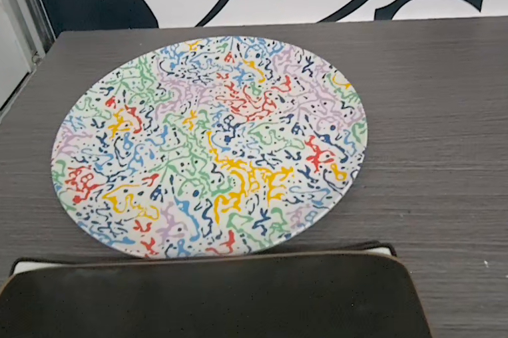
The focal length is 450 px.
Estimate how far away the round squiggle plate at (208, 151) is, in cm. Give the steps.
Physical span ≈ 24.7 cm
Edge pixels: (52, 155), (366, 137)
Span in pixels = sqrt((366 - 52)^2 + (155 - 137)^2) = 315 px
Depth = focal length * physical span / span in pixels = 450 * 24.7 / 315 = 35.3 cm
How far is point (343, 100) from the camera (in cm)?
37.8
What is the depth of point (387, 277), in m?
0.21
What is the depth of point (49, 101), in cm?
43.1
